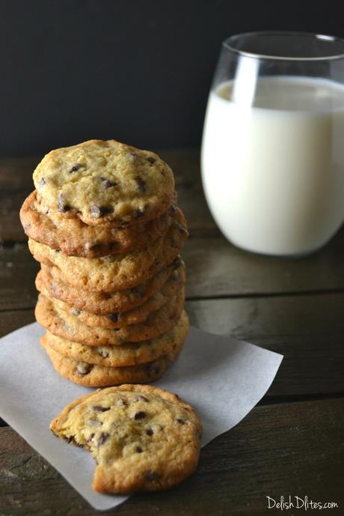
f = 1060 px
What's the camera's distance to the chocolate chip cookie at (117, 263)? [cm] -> 50.0
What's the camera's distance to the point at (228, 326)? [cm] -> 59.2
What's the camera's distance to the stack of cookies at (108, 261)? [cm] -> 50.0
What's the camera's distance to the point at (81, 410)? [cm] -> 49.1
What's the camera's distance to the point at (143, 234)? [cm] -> 50.0
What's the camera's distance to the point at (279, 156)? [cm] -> 64.0
